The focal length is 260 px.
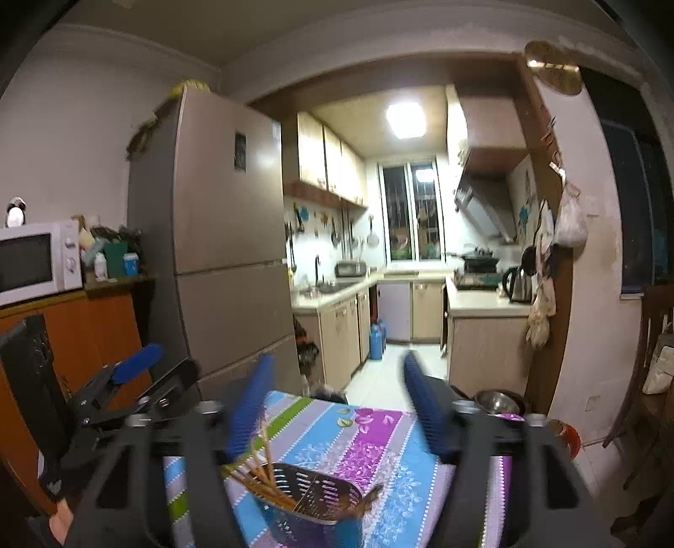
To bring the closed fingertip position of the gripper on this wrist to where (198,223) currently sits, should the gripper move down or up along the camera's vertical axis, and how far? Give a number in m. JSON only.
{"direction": "up", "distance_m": 0.244}

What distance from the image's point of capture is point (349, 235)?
11.092ft

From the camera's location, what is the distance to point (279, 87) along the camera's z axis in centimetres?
117.3

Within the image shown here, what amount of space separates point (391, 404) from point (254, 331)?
4.138 ft

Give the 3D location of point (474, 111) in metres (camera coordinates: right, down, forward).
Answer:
(0.773, -0.981, 1.045)

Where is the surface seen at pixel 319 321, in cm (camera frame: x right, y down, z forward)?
(-10.5, 21.3, 162.4)

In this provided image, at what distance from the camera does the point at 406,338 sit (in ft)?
9.507

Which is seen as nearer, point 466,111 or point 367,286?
point 466,111

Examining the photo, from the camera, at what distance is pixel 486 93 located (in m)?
0.979

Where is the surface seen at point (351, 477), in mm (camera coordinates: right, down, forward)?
(29, 356, 391)

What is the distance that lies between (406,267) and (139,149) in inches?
122.26

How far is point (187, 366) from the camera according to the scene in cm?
15.3

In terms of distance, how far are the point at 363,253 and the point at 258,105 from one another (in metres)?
2.371

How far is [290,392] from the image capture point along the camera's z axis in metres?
1.182

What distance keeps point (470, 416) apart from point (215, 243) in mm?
891

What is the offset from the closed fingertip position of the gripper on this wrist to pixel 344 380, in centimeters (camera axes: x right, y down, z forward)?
(6.8, 71.2, 187.5)

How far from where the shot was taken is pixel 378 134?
2365 mm

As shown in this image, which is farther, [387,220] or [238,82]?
[387,220]

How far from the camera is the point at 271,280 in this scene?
108.0cm

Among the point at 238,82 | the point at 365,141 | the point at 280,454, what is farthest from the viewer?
the point at 365,141

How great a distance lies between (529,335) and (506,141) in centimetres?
102.6

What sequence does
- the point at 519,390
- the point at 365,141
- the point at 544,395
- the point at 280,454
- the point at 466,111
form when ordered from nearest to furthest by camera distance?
the point at 280,454 → the point at 544,395 → the point at 466,111 → the point at 519,390 → the point at 365,141

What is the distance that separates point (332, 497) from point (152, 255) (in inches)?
37.36

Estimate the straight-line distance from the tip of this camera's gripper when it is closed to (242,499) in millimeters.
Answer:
431

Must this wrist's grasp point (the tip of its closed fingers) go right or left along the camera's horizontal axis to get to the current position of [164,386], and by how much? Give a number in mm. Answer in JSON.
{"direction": "left", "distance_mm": 110}

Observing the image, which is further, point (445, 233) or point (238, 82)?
point (445, 233)

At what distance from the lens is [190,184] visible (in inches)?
27.70
